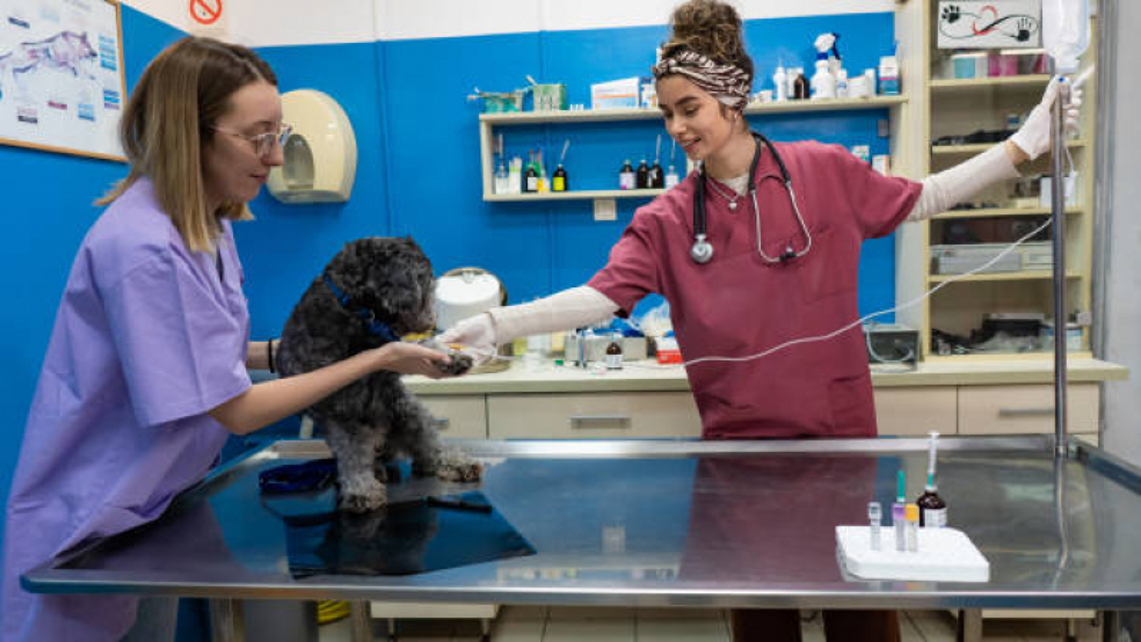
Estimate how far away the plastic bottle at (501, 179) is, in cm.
324.4
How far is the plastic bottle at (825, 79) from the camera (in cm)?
300.0
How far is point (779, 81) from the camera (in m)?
3.057
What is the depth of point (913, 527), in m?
1.028
